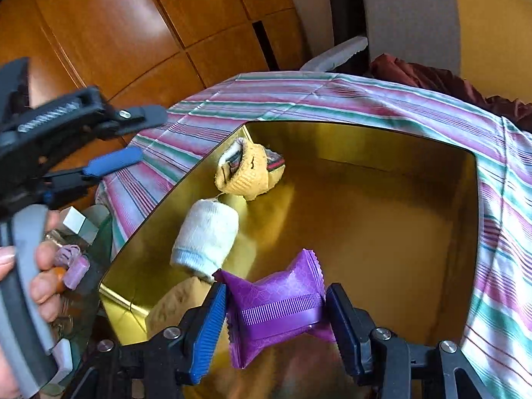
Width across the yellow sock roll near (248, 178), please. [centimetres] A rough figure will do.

6 centimetres

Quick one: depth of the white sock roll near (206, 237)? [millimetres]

188 millimetres

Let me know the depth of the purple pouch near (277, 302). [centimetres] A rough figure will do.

10 centimetres

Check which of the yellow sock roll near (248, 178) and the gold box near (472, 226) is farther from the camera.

the yellow sock roll

